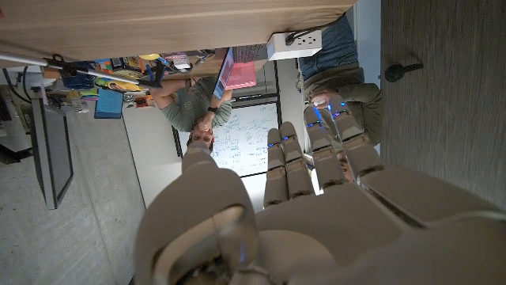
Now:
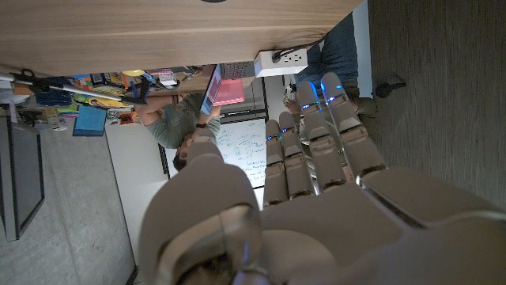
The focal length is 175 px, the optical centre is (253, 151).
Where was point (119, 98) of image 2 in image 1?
[137, 82]
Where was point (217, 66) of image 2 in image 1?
[229, 49]
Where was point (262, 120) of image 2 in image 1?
[274, 105]
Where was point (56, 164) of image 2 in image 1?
[81, 144]
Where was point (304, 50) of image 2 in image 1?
[319, 32]
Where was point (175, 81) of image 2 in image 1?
[188, 65]
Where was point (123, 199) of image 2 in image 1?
[141, 179]
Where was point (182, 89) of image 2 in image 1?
[195, 73]
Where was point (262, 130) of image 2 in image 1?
[273, 115]
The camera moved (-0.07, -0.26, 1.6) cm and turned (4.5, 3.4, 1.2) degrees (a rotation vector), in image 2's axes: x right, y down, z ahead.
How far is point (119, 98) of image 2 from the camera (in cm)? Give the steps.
In image 1: (137, 82)
Lens distortion: small, but non-square pixels can throw off triangulation
Estimated depth ≈ 62.6 cm
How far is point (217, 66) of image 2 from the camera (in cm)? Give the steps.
In image 1: (229, 49)
Lens distortion: small, but non-square pixels can throw off triangulation
Estimated depth ≈ 68.1 cm
